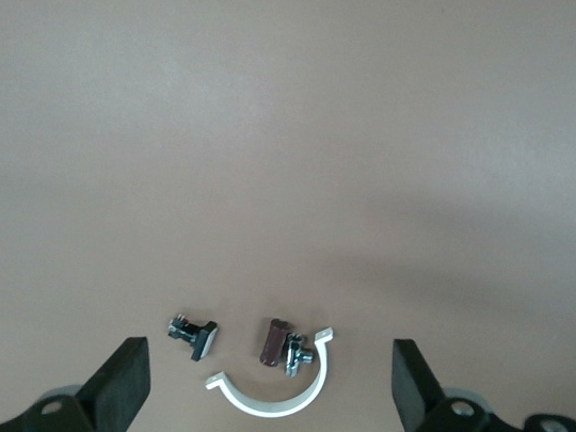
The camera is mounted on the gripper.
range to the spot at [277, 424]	635 mm
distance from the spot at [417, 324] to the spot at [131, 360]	530 mm
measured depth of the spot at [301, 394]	623 mm
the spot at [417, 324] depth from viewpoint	599 mm
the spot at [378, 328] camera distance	602 mm
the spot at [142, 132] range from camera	567 mm
